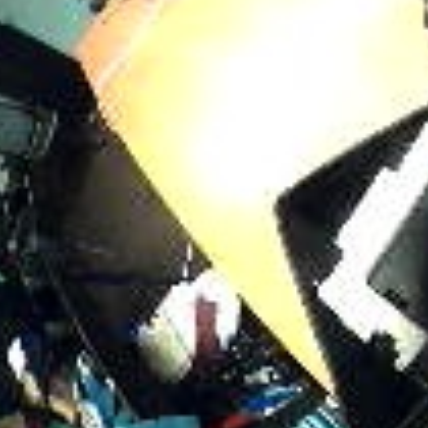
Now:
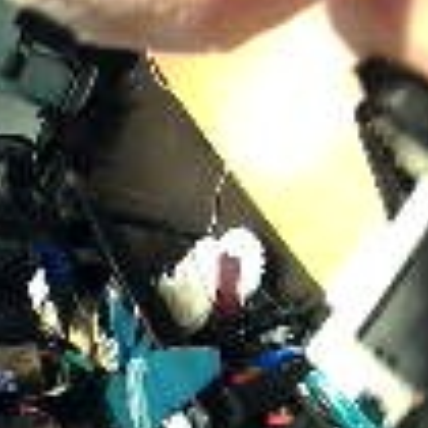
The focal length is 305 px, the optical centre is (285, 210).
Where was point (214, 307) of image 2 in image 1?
[196, 353]
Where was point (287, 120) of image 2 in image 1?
[235, 170]
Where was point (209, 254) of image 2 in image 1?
[185, 300]
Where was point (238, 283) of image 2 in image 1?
[217, 327]
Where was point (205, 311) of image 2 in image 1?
[189, 358]
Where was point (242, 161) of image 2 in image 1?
[195, 216]
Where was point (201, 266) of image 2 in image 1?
[179, 314]
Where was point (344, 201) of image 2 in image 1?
hidden
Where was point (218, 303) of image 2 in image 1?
[199, 349]
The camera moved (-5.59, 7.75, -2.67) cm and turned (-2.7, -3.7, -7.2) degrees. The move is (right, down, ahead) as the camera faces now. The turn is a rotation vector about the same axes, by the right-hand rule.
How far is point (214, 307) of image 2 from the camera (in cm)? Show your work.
In image 1: (196, 353)
Lens distortion: too large to triangulate
Estimated depth ≈ 117.0 cm
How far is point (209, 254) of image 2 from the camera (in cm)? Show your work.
In image 1: (185, 300)
Lens distortion: too large to triangulate
Estimated depth ≈ 123.5 cm
